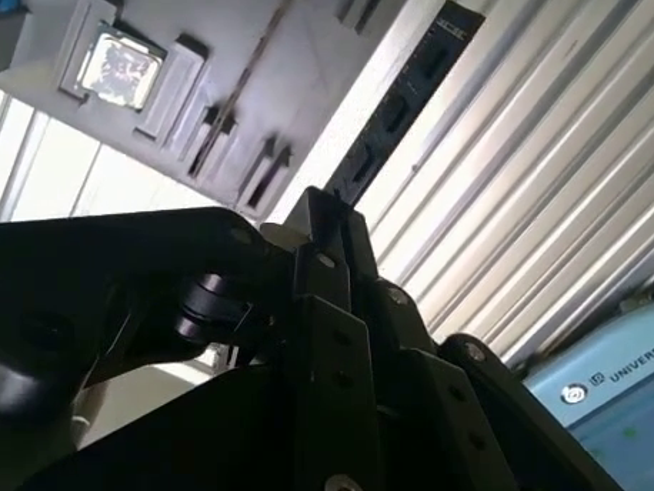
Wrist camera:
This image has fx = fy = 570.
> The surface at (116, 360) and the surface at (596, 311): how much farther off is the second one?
11.5 in
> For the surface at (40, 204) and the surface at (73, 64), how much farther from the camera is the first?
2.1 in
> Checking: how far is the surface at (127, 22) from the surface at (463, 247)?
9.1 in
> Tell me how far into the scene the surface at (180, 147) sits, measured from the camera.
12.2 in
